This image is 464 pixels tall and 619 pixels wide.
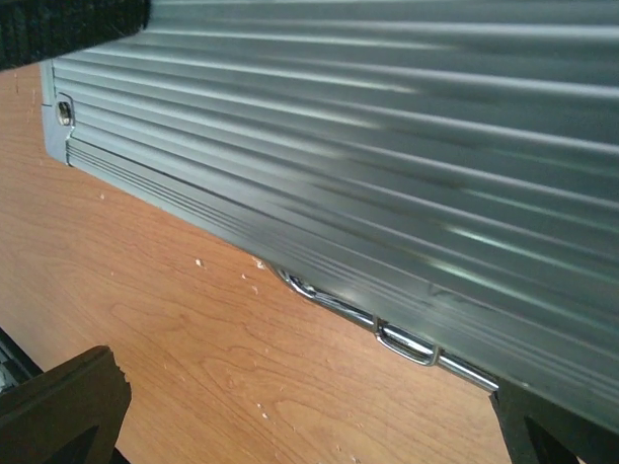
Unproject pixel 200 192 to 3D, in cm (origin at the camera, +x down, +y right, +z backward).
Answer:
(-0.7, -2.1, -7.5)

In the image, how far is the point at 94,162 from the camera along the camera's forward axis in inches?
3.82

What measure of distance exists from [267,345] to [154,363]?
10.6 cm

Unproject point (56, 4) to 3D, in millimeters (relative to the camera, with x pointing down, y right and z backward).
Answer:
(-39, -43, -66)

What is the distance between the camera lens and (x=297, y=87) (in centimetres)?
5.6

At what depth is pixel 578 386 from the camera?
0.05 m

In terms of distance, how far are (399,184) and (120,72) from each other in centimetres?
6.6

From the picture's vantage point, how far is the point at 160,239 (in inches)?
8.07

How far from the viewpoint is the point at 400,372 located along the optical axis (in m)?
0.13

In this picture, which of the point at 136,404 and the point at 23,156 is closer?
the point at 136,404

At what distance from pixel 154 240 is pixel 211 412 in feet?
0.32

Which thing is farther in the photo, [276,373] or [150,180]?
[276,373]

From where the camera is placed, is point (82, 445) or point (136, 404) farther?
point (136, 404)

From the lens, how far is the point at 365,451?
147 millimetres

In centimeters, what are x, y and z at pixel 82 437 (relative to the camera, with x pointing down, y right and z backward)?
(4.3, -4.7, -8.2)

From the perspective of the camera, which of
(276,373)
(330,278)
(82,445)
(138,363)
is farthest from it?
(138,363)

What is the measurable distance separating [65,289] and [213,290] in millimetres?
191

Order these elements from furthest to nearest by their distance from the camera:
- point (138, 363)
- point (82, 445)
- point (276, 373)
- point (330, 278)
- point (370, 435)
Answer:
point (138, 363), point (276, 373), point (370, 435), point (82, 445), point (330, 278)

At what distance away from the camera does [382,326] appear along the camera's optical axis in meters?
0.13

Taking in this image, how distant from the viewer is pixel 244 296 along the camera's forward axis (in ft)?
0.56

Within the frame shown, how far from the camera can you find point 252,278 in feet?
0.55

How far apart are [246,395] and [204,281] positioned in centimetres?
5.7

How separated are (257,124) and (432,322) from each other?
40 mm
